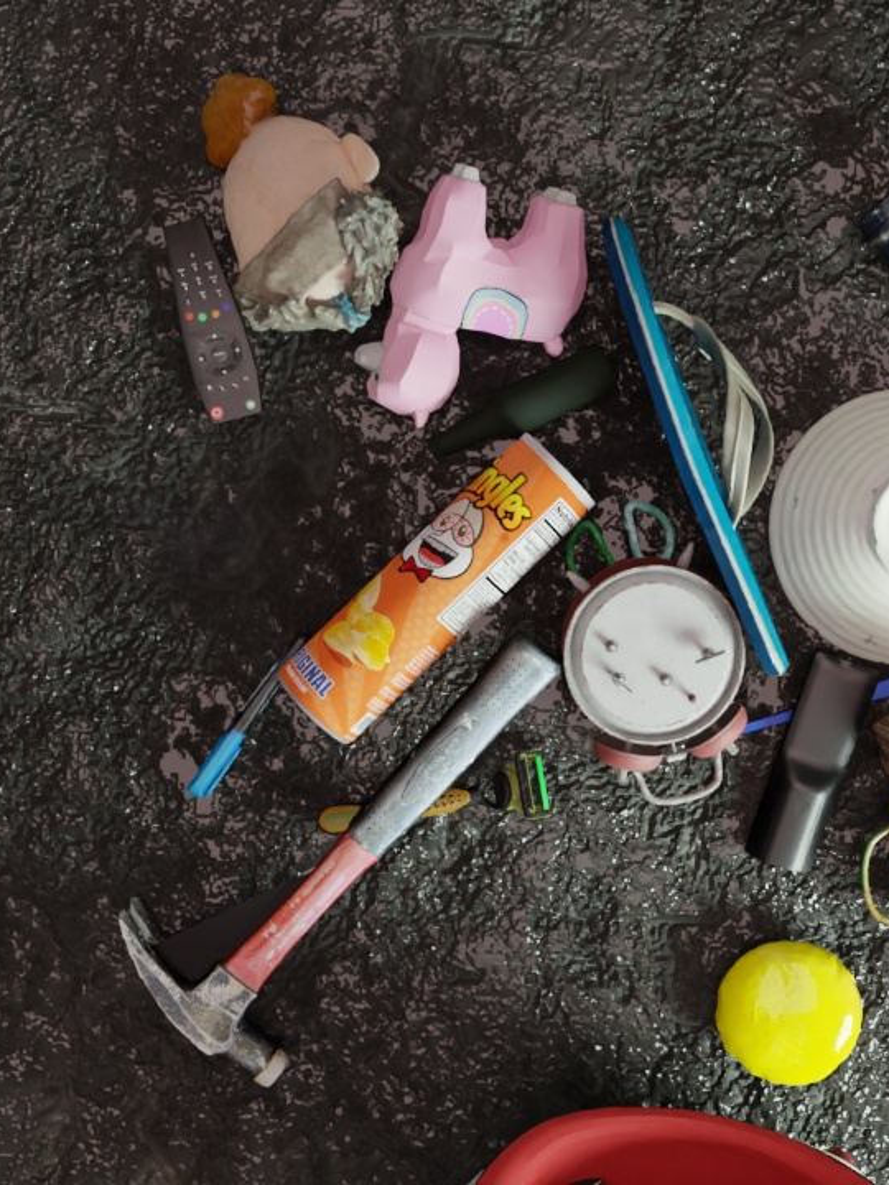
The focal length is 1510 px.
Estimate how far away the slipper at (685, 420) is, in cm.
90.8
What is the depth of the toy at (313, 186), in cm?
90.6
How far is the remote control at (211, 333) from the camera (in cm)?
93.3
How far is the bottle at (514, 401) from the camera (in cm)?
93.8
